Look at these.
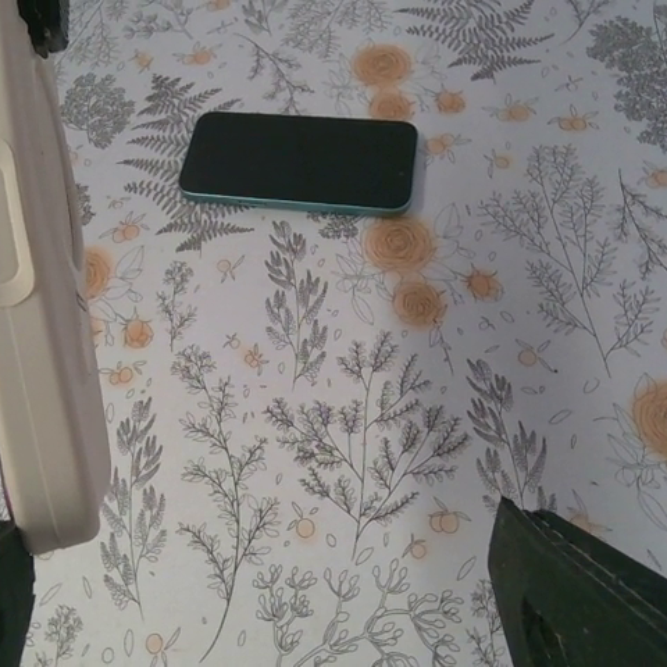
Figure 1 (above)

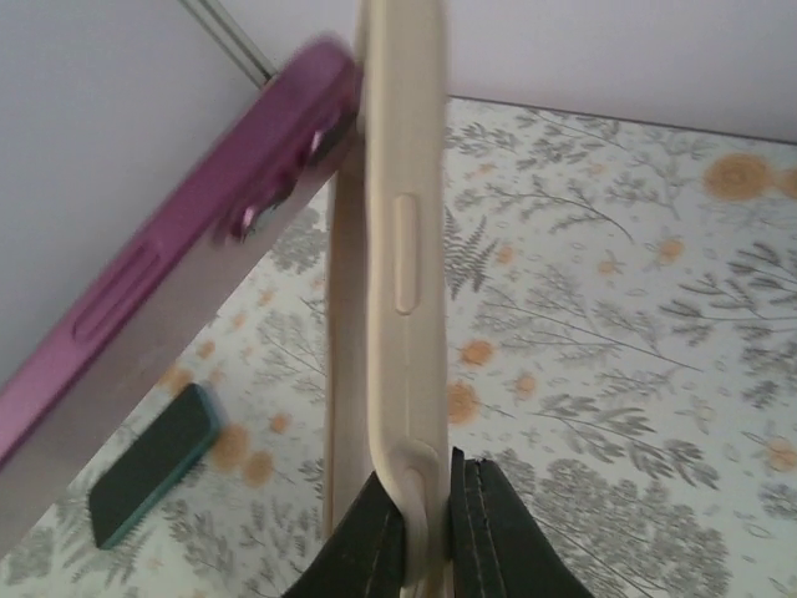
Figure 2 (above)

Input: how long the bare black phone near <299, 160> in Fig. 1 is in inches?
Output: Somewhere around 5.8 in.
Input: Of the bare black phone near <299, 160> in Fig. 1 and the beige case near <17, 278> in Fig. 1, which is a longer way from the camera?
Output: The bare black phone is the farther one.
